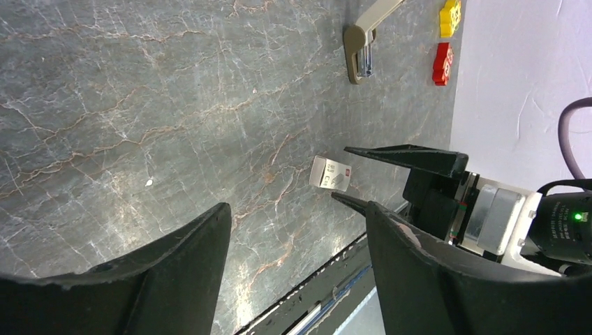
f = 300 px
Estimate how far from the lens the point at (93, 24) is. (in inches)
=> 6.0 inches
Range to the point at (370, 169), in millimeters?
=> 427 millimeters
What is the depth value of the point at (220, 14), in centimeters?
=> 20.7 centimeters
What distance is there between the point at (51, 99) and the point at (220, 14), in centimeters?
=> 11.6 centimeters
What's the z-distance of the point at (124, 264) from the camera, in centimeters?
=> 7.4 centimeters
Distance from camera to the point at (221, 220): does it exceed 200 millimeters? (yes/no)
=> No
